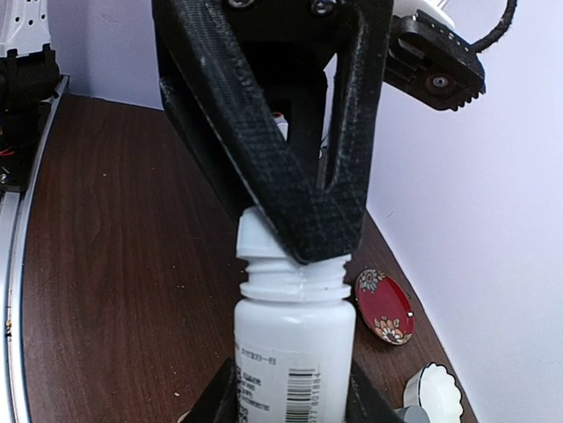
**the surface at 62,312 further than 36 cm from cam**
No.

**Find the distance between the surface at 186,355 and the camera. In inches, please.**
11.4 in.

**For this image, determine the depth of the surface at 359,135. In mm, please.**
66 mm.

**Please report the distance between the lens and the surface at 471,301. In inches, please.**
21.3 in.

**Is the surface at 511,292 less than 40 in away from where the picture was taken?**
Yes.

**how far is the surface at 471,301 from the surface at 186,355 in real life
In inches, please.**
22.6 in.

